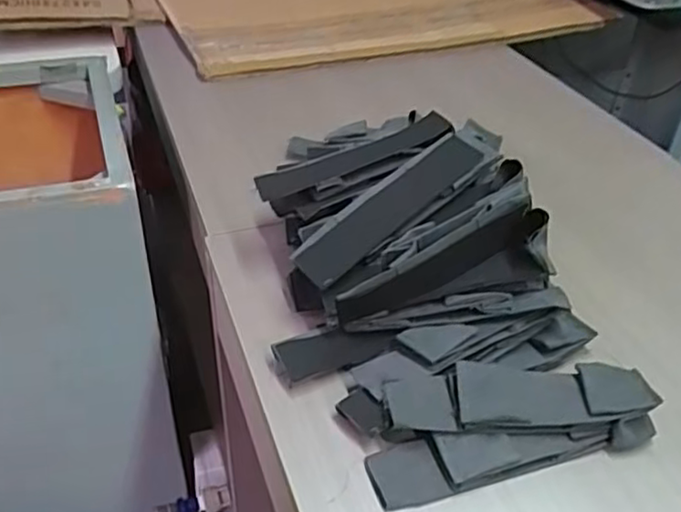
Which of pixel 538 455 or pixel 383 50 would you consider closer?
pixel 538 455

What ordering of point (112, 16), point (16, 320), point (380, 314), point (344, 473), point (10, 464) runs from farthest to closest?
1. point (112, 16)
2. point (10, 464)
3. point (16, 320)
4. point (380, 314)
5. point (344, 473)

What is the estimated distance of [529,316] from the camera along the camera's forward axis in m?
0.552

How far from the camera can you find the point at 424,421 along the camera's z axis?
0.478 m

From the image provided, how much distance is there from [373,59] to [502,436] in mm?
753

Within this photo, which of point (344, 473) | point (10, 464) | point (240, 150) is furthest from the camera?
point (240, 150)

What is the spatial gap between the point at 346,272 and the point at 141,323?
41.3 centimetres

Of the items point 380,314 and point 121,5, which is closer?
point 380,314

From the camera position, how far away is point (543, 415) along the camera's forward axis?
0.489 m

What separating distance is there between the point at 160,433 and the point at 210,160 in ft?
1.338

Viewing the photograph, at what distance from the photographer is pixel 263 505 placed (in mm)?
1002

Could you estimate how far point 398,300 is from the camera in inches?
21.47

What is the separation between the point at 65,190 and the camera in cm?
75.8

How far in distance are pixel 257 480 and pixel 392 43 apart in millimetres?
720

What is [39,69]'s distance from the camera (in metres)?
1.031

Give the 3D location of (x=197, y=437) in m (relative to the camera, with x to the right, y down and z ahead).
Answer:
(-0.246, 0.312, 1.162)

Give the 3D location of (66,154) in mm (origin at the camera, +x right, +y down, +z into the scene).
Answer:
(-465, -171, 1146)

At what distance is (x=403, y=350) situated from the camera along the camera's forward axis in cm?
54.0

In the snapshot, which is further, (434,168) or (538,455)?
(434,168)

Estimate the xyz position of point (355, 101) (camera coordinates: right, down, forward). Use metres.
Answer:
(0.024, -0.242, 1.061)

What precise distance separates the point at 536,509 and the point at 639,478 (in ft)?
0.292

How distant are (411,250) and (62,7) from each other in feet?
3.111

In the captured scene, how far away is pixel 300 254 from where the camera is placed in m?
0.562
